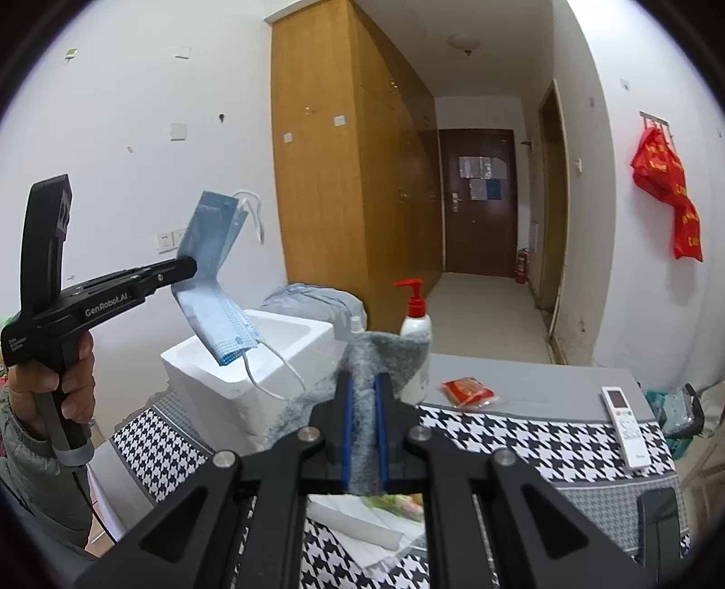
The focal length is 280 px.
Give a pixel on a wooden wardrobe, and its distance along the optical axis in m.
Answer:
(344, 181), 1.387 m

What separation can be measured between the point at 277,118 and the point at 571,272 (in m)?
2.150

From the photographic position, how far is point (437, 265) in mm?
3372

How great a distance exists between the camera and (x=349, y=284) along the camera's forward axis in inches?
63.60

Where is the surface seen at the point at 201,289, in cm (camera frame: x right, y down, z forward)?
(-14.1, -1.6, 21.3)

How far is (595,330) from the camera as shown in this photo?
102.0 centimetres

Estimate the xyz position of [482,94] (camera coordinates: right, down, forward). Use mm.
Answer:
(1602, -2853, 2632)

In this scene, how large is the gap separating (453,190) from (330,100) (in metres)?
2.599

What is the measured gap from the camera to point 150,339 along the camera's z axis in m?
0.962

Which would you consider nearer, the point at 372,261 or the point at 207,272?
the point at 207,272

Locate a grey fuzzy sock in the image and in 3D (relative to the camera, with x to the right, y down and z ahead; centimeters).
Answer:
(385, 354), at (1.1, 2.1, 12.7)

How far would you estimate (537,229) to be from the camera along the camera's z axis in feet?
8.466

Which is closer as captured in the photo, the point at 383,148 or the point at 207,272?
the point at 207,272

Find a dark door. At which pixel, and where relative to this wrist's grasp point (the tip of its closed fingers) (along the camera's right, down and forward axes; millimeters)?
(480, 200), offset (1564, -1473, 3122)

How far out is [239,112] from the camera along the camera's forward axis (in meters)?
1.168

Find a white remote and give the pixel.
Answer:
(628, 426)

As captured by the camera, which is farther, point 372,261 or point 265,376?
point 372,261

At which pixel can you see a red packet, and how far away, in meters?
(467, 390), 0.408 meters

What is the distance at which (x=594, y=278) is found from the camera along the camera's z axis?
106.8cm

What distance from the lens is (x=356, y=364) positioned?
0.380 feet

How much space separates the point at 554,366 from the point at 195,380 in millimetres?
603

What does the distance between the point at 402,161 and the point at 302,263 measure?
3.644 feet

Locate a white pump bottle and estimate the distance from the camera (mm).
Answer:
[416,325], 384 mm
